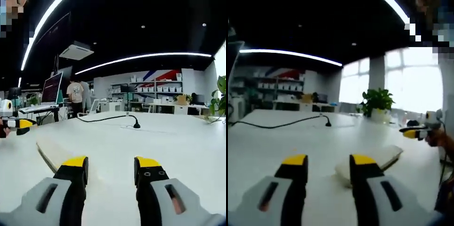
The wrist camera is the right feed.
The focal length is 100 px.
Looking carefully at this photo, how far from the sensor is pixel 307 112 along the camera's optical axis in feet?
3.24

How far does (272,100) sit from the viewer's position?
3.80 metres

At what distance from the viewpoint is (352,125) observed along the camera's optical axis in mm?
678

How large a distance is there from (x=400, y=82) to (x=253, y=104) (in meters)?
5.67

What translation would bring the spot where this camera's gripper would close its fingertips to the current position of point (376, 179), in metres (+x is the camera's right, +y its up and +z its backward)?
(0.048, -0.005, 0.061)

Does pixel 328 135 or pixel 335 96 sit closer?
pixel 328 135

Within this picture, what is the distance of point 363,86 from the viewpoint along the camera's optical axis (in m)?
3.37

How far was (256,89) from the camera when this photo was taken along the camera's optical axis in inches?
127.93

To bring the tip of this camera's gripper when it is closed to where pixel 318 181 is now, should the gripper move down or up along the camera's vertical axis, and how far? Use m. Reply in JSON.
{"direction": "down", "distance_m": 0.080}

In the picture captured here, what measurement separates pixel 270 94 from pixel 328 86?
3154mm

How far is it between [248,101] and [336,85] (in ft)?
13.60

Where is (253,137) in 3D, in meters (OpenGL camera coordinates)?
(-0.293, -0.087, -0.226)

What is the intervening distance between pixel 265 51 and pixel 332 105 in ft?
10.70

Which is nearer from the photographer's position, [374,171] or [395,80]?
[374,171]

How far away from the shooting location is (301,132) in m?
0.38

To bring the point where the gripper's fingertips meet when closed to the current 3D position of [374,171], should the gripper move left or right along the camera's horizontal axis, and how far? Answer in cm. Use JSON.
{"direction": "right", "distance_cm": 4.9}

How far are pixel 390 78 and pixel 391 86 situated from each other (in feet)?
0.84

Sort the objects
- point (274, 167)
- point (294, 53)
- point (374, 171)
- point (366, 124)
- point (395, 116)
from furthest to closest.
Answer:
point (294, 53)
point (395, 116)
point (366, 124)
point (274, 167)
point (374, 171)

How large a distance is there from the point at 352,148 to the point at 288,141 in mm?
215

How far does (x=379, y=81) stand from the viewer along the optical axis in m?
2.75

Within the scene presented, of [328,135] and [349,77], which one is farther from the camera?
[349,77]

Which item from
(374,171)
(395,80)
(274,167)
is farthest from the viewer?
(395,80)

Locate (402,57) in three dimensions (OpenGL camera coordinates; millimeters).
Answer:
(1780, 1523, -2028)

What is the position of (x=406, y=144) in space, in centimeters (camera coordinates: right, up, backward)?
(31.4, -14.8, -37.1)

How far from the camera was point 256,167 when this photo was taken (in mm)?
120

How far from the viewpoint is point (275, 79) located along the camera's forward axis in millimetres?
3776

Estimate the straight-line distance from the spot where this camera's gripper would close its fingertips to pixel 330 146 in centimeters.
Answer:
20.1
